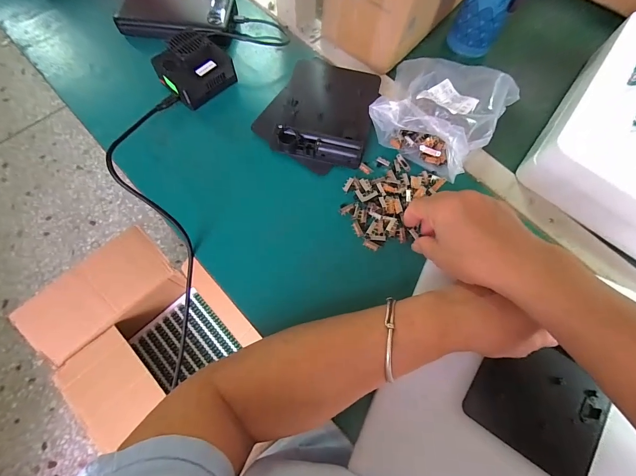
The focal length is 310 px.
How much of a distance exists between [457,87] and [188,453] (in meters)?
0.44

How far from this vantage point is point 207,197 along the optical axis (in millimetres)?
345

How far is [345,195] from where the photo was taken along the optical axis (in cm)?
36.5

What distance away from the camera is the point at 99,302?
70.6cm

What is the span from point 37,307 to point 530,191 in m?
0.94

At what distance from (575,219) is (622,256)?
63 mm

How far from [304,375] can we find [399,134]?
11.29 inches

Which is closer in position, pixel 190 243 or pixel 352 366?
pixel 352 366

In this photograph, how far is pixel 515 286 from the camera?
9.02 inches

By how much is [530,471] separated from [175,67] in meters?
0.55

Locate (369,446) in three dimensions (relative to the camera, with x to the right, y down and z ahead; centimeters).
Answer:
(4.4, 17.9, 26.9)

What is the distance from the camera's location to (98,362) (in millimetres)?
679

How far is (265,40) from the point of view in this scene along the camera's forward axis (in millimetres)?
451

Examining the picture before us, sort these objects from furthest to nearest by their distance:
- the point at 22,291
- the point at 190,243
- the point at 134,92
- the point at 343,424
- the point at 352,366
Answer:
1. the point at 22,291
2. the point at 134,92
3. the point at 190,243
4. the point at 343,424
5. the point at 352,366

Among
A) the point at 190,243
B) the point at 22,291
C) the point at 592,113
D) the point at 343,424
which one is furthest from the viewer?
the point at 22,291

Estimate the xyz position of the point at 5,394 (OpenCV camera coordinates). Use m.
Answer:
(-0.915, 0.457, 0.920)

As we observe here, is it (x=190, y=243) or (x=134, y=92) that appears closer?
(x=190, y=243)

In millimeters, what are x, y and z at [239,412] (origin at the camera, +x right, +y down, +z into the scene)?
(-59, 132, 237)

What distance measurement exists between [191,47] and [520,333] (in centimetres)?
46.0

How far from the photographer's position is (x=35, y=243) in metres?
1.16

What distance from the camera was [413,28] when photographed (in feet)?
1.27

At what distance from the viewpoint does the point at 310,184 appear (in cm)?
37.7

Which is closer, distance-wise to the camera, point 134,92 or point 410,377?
point 410,377
